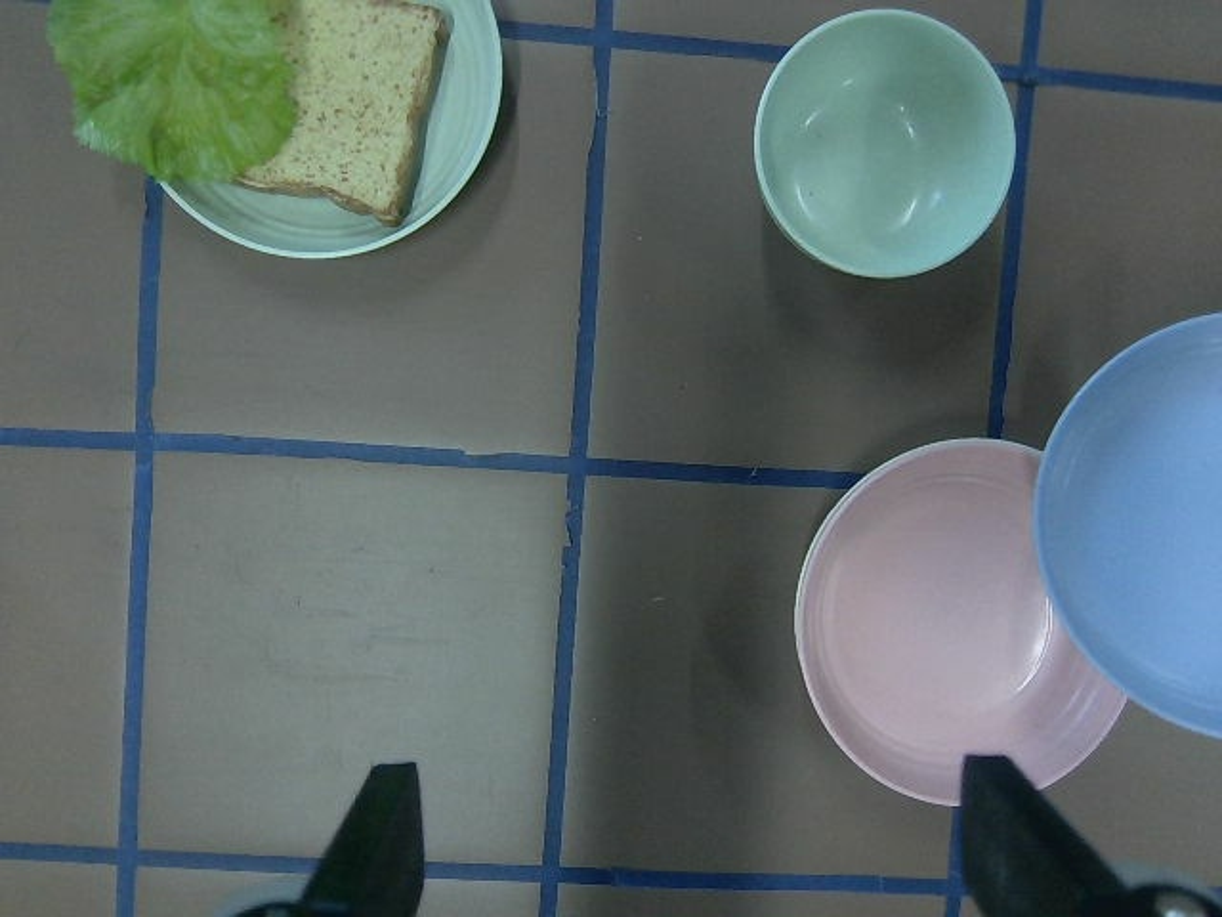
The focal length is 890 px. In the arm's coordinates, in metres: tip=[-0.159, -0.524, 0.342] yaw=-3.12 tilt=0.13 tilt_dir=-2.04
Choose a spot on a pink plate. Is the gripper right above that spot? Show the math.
Pink plate: pixel (936, 654)
Spot straight below the gripper: (607, 560)
Error right in the picture ≈ 0.191 m
Error up in the picture ≈ -0.058 m
Picture right, in the arm's axes = (cos(yaw), sin(yaw)) = (cos(-3.12), sin(-3.12)) = (-1.000, -0.022)
Picture up, in the arm's axes = (-sin(yaw), cos(yaw)) = (0.022, -1.000)
Move = error right * picture right + error up * picture up = 0.191 * (-1.000, -0.022) + (-0.058) * (0.022, -1.000) = (-0.192, 0.054) m
Target = tip + move = (-0.159, -0.524) + (-0.192, 0.054) = (-0.351, -0.470) m
Length of the move = sqrt((-0.192)^2 + 0.054^2) = 0.199 m
Lined up (within 0.02 m)? 0.199 >= 0.02, so no
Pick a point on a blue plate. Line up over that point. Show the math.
Blue plate: pixel (1131, 472)
Spot straight below the gripper: (607, 560)
Error right in the picture ≈ 0.271 m
Error up in the picture ≈ 0.046 m
Picture right, in the arm's axes = (cos(yaw), sin(yaw)) = (cos(-3.12), sin(-3.12)) = (-1.000, -0.022)
Picture up, in the arm's axes = (-sin(yaw), cos(yaw)) = (0.022, -1.000)
Move = error right * picture right + error up * picture up = 0.271 * (-1.000, -0.022) + 0.046 * (0.022, -1.000) = (-0.270, -0.052) m
Target = tip + move = (-0.159, -0.524) + (-0.270, -0.052) = (-0.429, -0.576) m
Length of the move = sqrt((-0.270)^2 + (-0.052)^2) = 0.275 m
Lined up before moving (within 0.02 m)? 0.275 >= 0.02, so no
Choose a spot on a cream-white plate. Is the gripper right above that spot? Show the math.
Cream-white plate: pixel (277, 224)
Spot straight below the gripper: (607, 560)
Error right in the picture ≈ -0.178 m
Error up in the picture ≈ 0.190 m
Picture right, in the arm's axes = (cos(yaw), sin(yaw)) = (cos(-3.12), sin(-3.12)) = (-1.000, -0.022)
Picture up, in the arm's axes = (-sin(yaw), cos(yaw)) = (0.022, -1.000)
Move = error right * picture right + error up * picture up = -0.178 * (-1.000, -0.022) + 0.190 * (0.022, -1.000) = (0.182, -0.186) m
Target = tip + move = (-0.159, -0.524) + (0.182, -0.186) = (0.023, -0.710) m
Length of the move = sqrt(0.182^2 + (-0.186)^2) = 0.260 m
Lined up (within 0.02 m)? 0.260 >= 0.02, so no
